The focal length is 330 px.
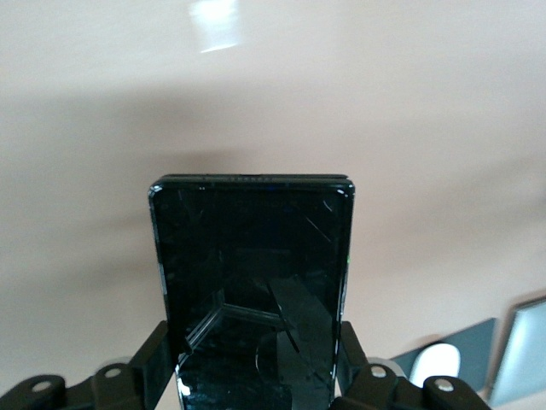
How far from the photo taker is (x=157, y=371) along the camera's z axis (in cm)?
13.3

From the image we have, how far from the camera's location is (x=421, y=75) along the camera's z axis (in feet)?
0.922

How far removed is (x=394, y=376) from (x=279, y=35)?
22.4 centimetres

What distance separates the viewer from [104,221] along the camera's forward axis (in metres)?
0.259

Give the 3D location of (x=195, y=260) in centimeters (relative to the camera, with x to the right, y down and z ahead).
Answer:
(-3.0, 2.0, 12.4)

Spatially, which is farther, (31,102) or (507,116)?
(507,116)

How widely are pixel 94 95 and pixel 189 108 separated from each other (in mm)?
63

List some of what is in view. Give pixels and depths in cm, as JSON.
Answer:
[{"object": "slab", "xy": [251, 274], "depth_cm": 12.4}]

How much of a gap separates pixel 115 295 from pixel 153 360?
18.5 centimetres

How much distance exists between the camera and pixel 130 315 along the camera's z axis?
301mm

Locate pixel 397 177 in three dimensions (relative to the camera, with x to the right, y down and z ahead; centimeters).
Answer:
(11.9, -3.0, 32.0)

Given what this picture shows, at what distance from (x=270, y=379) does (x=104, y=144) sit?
194 mm

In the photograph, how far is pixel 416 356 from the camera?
1.485ft

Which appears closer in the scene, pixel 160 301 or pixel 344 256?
pixel 344 256

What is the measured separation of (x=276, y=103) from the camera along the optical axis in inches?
10.15

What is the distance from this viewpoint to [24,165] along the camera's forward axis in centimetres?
22.7

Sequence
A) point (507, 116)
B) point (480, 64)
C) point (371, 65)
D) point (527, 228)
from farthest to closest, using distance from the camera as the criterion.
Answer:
1. point (527, 228)
2. point (507, 116)
3. point (480, 64)
4. point (371, 65)

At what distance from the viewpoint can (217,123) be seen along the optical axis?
9.91 inches
